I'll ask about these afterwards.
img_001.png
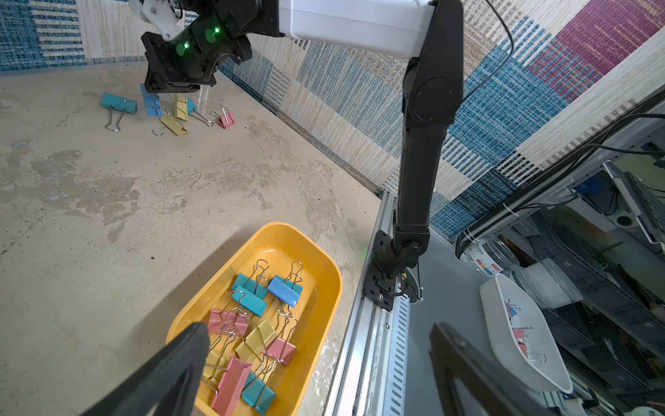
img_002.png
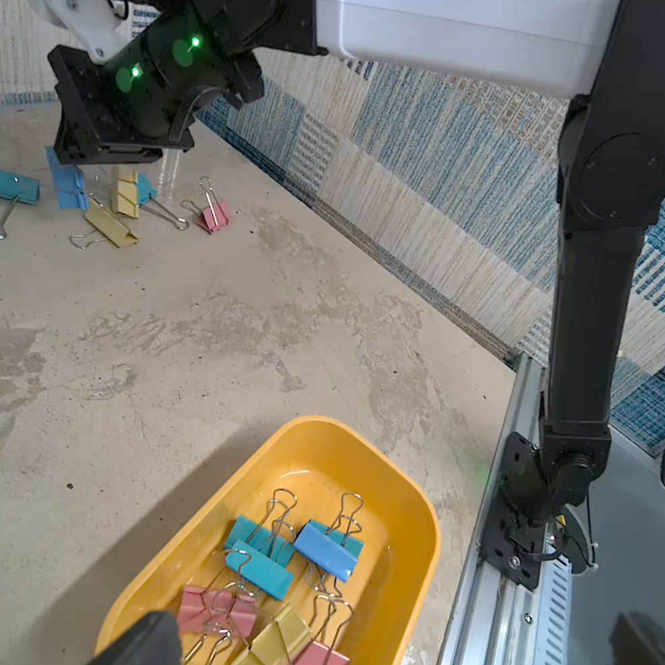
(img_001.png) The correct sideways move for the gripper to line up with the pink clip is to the left.
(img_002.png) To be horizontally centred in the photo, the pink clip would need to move right.
